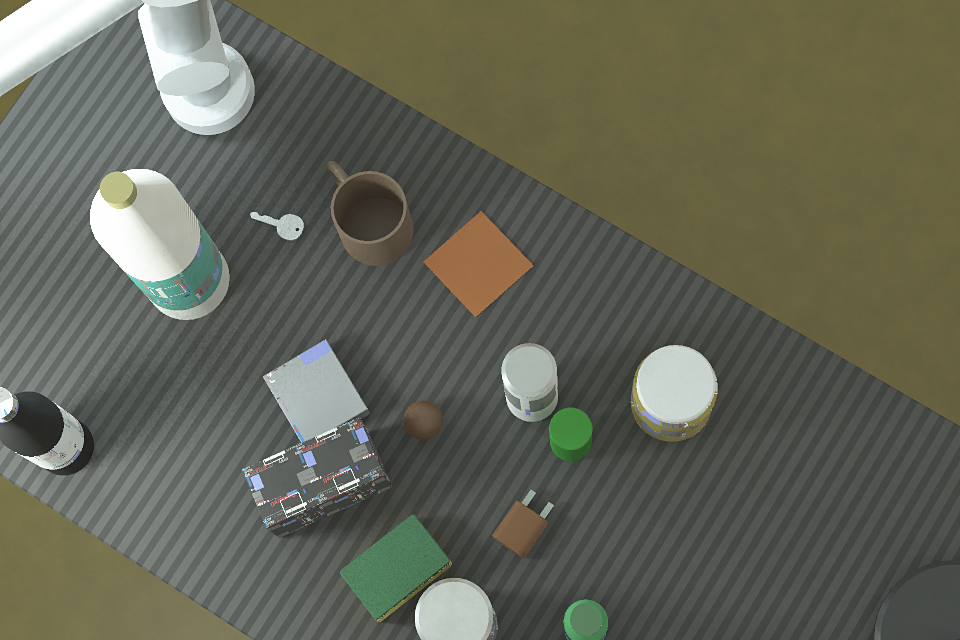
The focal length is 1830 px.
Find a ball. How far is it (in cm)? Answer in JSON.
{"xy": [423, 420], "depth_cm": 183.2}
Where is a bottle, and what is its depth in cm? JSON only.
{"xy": [159, 243], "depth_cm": 167.9}
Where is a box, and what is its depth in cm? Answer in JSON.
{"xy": [317, 478], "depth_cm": 178.1}
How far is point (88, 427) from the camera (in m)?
1.887
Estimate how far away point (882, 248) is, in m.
2.842
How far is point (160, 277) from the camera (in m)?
1.750
